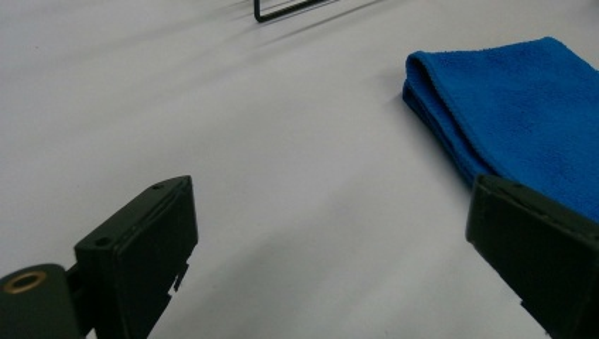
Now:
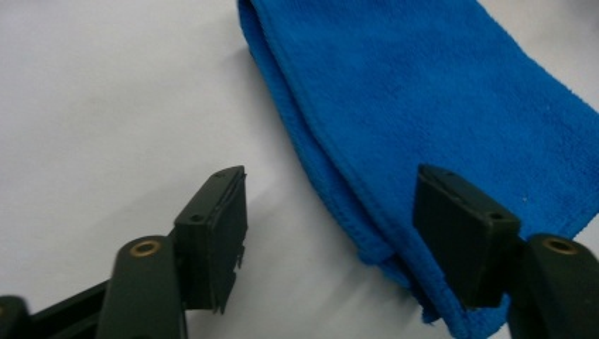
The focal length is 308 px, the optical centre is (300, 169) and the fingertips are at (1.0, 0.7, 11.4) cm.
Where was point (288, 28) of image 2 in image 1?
[446, 80]
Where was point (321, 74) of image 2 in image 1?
[473, 113]
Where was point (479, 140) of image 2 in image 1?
out of view
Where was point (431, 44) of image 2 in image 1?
[549, 91]
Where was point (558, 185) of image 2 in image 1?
out of view
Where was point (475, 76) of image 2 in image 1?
[592, 116]
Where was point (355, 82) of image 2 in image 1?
[495, 119]
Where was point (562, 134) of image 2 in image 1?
out of view
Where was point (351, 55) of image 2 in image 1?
[487, 100]
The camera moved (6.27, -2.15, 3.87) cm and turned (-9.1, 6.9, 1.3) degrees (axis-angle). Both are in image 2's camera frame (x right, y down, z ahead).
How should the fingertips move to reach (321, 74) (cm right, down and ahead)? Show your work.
Same point in image 1: (473, 113)
Lens distortion: small
Corrected for the turn = (473, 113) rotated by (9.1, -6.9, -1.3) degrees = (431, 62)
Shift in x = 431 − 321 = 110 px
Pixels from centre = 431 − 300 = 131 px
Depth = (focal length × move right − pixels from centre × move ahead) / shift = (308 × 6.27 − 131 × 3.87) / 110 = (1931.16 − 506.97) / 110 = 1424.19 / 110 = 12.9 cm
Right of the camera = (x − centre x) × depth / focal length = (321 − 300) × 12.9 / 308 = 0.9 cm
Down from the camera = (y − centre y) × depth / focal length = (74 − 169) × 12.9 / 308 = -4.0 cm
Offset = (right, down, depth) − fingertips = (0.9, -4.0, 12.9) − (1.0, 0.7, 11.4) = (-0.1, -4.7, 1.5) cm
Would closing now pinch that exact spot? no
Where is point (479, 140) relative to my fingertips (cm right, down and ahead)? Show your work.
Same point in image 1: out of view, so can't triangulate
Estimated depth ≈ 14.9 cm
Right of the camera = (x − centre x) × depth / focal length = (479 − 300) × 14.9 / 308 = 8.7 cm
Down from the camera = (y − centre y) × depth / focal length = (140 − 169) × 14.9 / 308 = -1.4 cm
Offset = (right, down, depth) − fingertips = (8.7, -1.4, 14.9) − (1.0, 0.7, 11.4) = (7.7, -2.1, 3.5) cm
Would closing now pinch that exact spot? no
